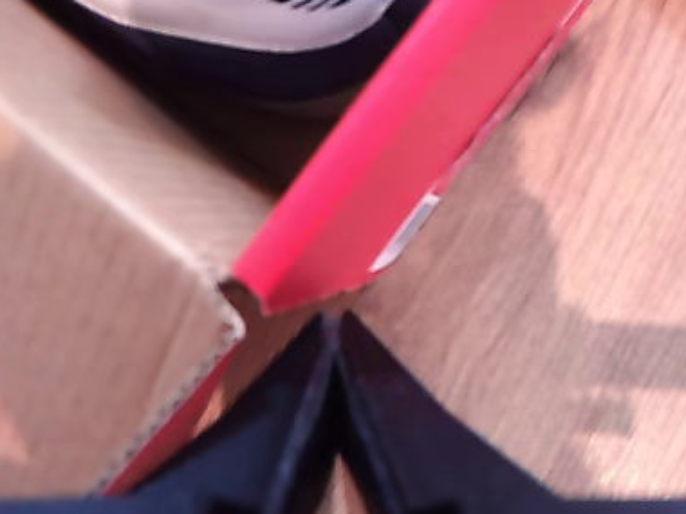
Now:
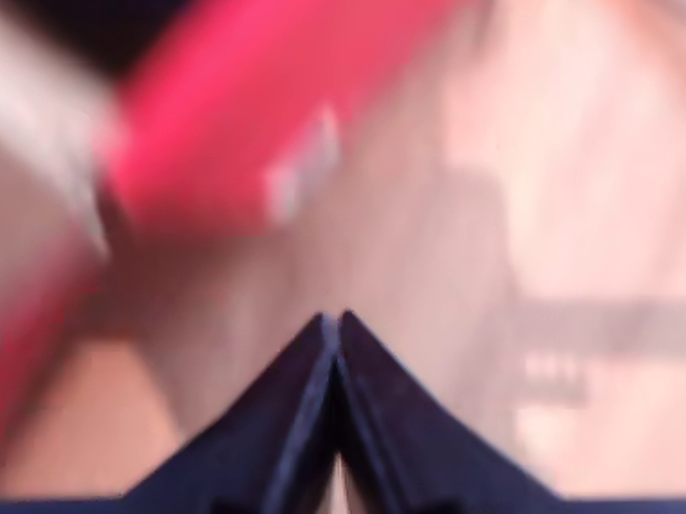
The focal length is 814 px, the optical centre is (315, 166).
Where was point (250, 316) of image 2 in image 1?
hidden
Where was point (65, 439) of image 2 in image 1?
hidden
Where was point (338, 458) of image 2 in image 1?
on the gripper
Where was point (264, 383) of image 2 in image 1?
on the gripper
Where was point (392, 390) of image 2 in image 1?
on the gripper
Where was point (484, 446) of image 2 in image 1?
on the gripper
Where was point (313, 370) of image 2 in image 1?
on the gripper
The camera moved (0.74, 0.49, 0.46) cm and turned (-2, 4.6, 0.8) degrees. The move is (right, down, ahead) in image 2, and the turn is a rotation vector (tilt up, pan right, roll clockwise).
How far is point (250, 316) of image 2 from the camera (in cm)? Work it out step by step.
Same point in image 1: hidden, so can't triangulate
Depth by eye: about 20.2 cm
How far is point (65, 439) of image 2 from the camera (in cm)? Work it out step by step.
Same point in image 1: hidden, so can't triangulate
Depth by eye: about 20.7 cm
